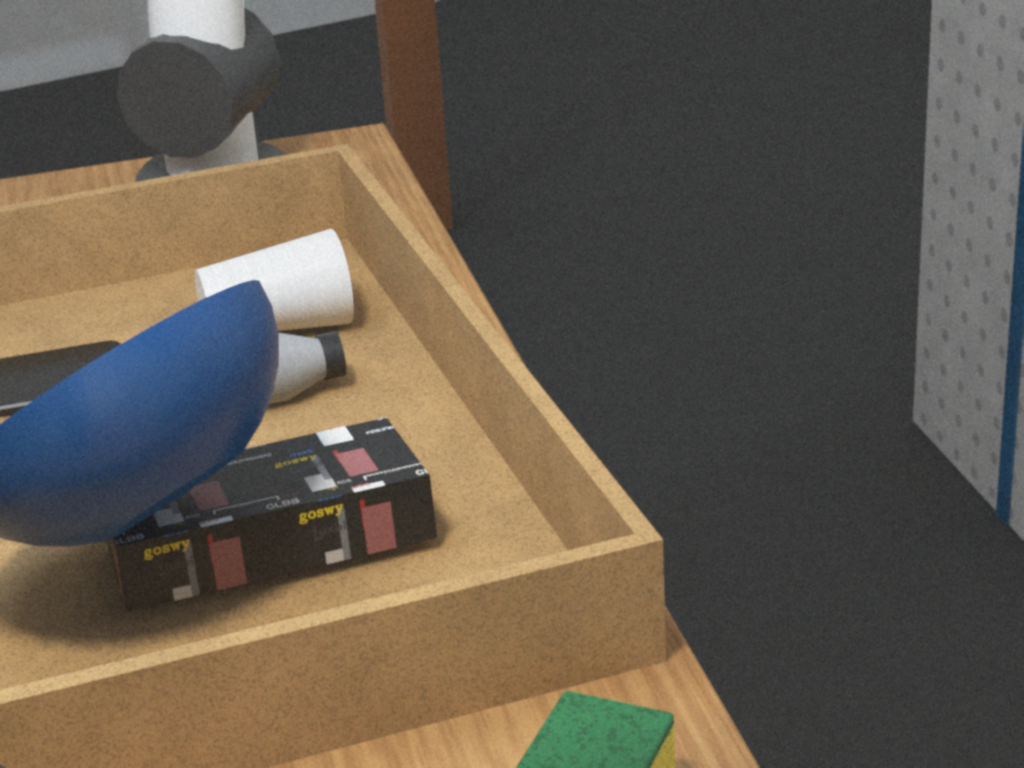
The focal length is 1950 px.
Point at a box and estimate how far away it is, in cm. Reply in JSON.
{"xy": [279, 515], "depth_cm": 106.1}
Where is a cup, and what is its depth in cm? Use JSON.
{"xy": [292, 280], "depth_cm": 131.6}
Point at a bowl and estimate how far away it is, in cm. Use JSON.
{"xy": [140, 423], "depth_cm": 93.7}
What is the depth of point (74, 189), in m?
1.623
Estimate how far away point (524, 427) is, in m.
1.127
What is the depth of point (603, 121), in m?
3.846
